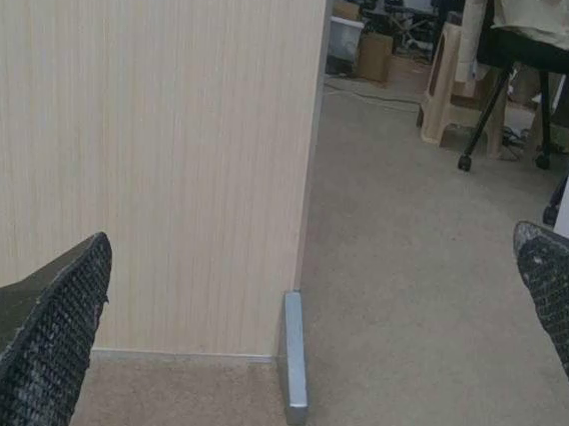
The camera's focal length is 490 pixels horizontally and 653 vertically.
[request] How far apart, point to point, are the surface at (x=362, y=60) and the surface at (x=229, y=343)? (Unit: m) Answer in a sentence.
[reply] The 3D distance between the surface at (x=362, y=60) and the surface at (x=229, y=343) comes to 2.970m.
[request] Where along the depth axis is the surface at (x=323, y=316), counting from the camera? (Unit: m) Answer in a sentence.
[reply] The surface at (x=323, y=316) is at a depth of 0.981m.
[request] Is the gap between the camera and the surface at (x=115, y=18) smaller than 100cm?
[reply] yep
